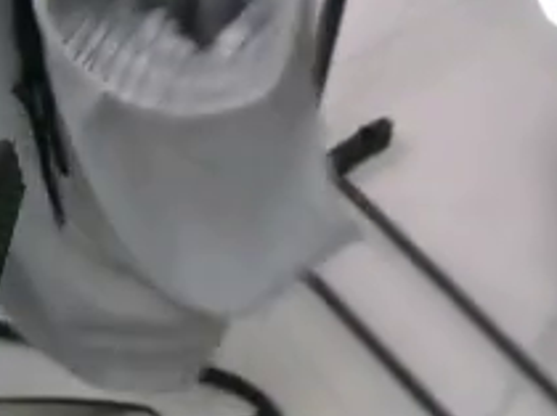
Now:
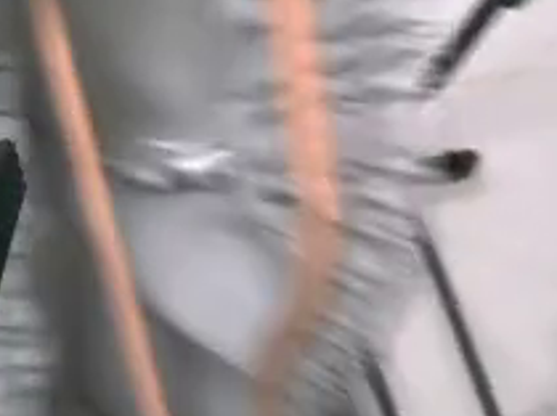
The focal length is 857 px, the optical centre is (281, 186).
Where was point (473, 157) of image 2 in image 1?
[386, 125]
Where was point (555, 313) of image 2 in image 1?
[522, 234]
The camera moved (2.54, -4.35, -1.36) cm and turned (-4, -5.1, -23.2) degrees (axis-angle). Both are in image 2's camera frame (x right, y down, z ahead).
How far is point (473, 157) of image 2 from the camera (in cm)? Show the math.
In image 1: (386, 125)
Lens distortion: small
With the camera's turn undone = (386, 125) rotated by (4, 5.1, 23.2) degrees = (491, 128)
Parallax in y = 128 − 157 = -29 px
Pixels from centre = 128 − 186 = -58 px
Depth = (focal length × move down − pixels from centre × move ahead) ÷ parallax = (857 × (-4.35) − (-58) × (-1.36)) ÷ (-29) = (-3727.95 − 78.88) ÷ (-29) = -3806.83 ÷ (-29) = 131.3 cm
